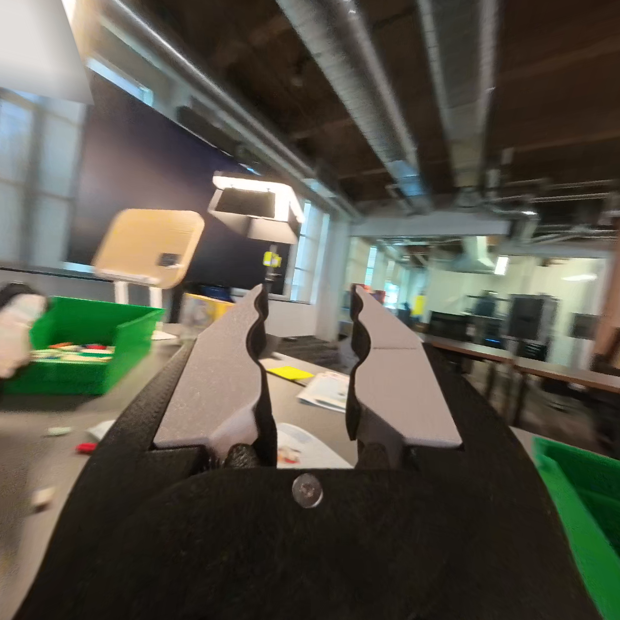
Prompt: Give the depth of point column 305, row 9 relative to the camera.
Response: About 166.7 centimeters.

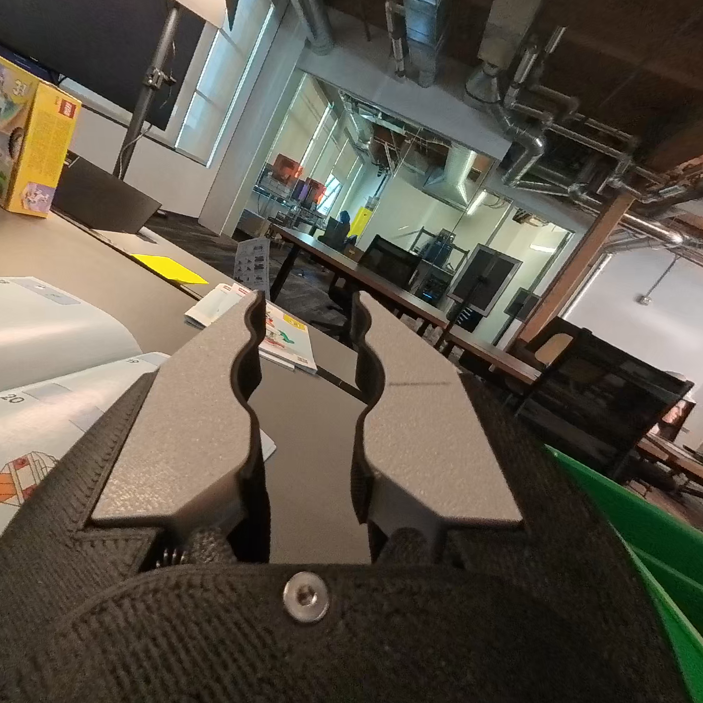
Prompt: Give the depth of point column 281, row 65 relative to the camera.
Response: About 463.2 centimeters.

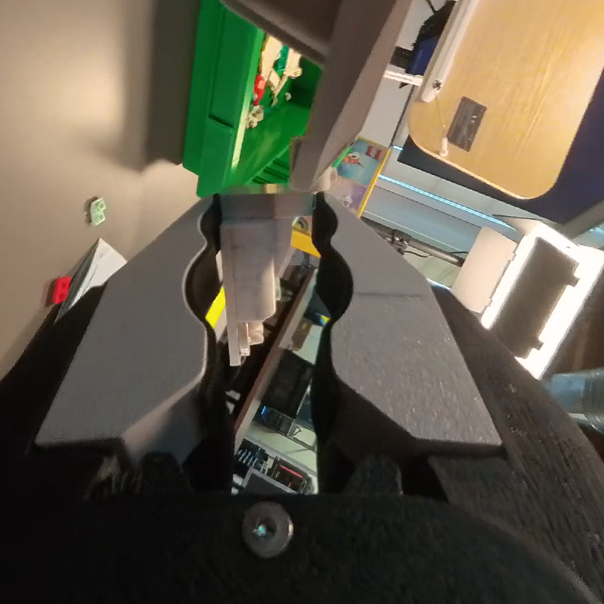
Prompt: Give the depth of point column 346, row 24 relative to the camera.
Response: About 8.9 centimeters.

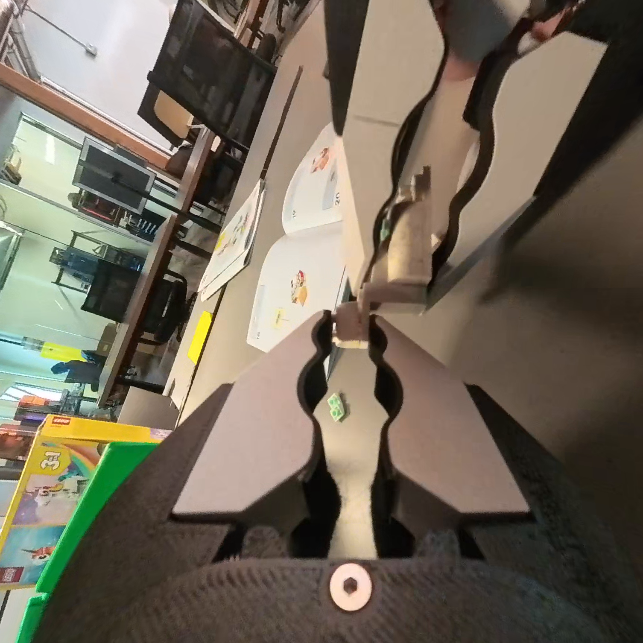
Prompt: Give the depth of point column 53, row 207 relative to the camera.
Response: About 549.7 centimeters.

